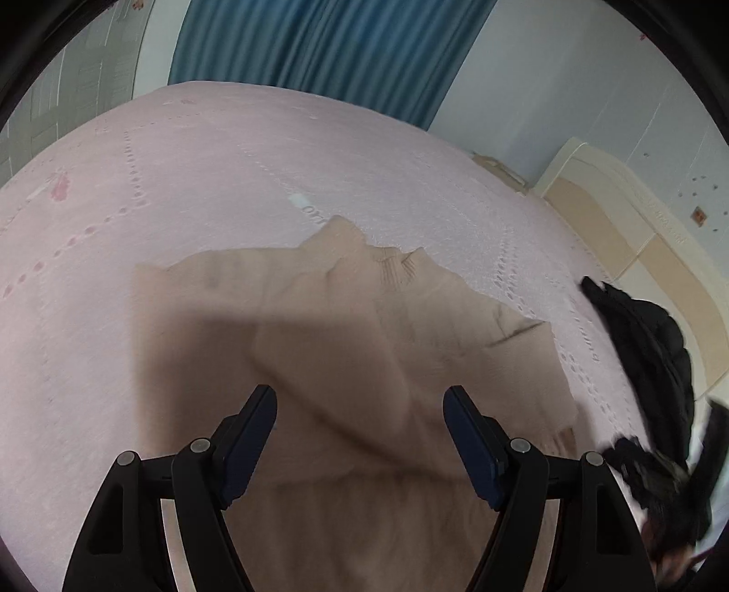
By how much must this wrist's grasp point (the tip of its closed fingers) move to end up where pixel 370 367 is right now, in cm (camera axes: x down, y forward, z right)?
(-0.2, 4.6, 0.7)

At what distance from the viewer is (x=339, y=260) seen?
238mm

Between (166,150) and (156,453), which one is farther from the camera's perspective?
(166,150)

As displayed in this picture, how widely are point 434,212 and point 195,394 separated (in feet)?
1.453

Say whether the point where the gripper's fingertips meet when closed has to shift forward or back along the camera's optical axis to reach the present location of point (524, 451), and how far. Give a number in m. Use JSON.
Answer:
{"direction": "back", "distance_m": 0.066}

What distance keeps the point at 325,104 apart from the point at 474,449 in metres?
1.190

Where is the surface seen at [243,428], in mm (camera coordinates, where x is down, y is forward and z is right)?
(35, 78, -36)

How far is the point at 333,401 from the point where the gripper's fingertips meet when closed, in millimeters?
32

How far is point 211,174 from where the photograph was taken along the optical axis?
29.6cm

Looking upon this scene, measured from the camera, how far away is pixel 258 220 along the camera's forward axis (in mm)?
268

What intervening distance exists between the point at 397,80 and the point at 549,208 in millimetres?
1279

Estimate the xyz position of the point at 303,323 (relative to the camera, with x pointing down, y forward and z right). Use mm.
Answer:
(5, 188, -38)

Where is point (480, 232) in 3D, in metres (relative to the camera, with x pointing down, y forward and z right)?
(-0.158, 0.478, 0.227)

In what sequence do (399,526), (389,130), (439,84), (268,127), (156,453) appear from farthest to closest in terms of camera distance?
(439,84) > (389,130) > (268,127) > (399,526) > (156,453)

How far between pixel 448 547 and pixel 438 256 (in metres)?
0.322

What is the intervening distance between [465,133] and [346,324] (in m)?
2.211

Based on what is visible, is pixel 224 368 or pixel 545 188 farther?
pixel 545 188

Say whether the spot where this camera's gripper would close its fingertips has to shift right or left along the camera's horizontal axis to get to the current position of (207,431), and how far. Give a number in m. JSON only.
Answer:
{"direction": "left", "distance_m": 0.081}

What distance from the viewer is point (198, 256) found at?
19.5cm

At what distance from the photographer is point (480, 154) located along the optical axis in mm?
1850

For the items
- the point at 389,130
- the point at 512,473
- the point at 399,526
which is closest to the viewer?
the point at 512,473

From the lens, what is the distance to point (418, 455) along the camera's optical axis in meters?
0.154

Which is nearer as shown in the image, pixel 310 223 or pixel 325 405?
pixel 325 405

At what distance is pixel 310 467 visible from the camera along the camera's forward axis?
0.434 feet

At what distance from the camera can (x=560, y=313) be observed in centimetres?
41.9

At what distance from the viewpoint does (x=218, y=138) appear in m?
0.378

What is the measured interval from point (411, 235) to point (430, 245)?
30mm
